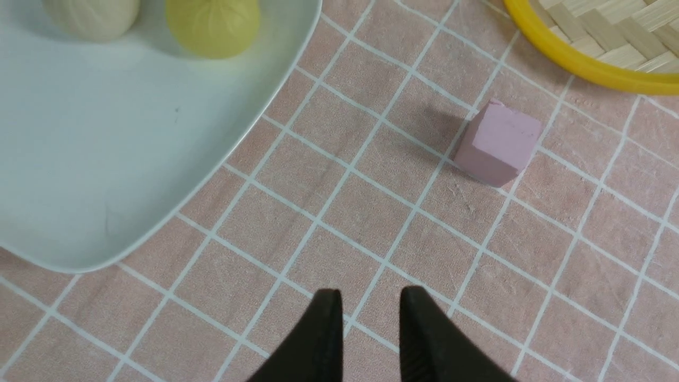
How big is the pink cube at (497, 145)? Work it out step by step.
Physical span ≈ 4.8 cm
Opposite edges: (481, 180), (515, 110)
Span in the image = √((515 − 481)² + (180 − 110)²) = 78 px
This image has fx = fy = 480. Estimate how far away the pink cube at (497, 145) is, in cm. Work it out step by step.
Distance from the camera = focal length × physical span ÷ span in the image = 480 × 4.8 ÷ 78 = 29.5 cm
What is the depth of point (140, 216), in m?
0.278
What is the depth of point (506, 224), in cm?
30.9
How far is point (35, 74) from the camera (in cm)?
30.0
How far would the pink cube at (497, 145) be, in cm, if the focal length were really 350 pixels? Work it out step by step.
Distance from the camera = focal length × physical span ÷ span in the image = 350 × 4.8 ÷ 78 = 21.5 cm
